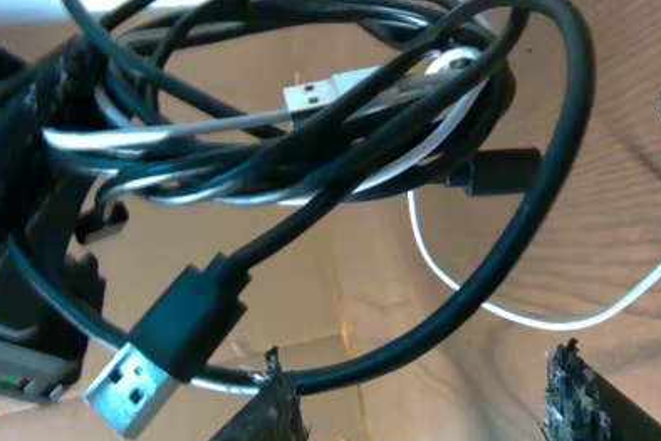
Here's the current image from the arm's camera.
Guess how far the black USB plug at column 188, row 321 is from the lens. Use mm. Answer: 97 mm
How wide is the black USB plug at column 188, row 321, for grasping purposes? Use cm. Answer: 1.5 cm
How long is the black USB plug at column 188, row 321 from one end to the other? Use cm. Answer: 3.4 cm
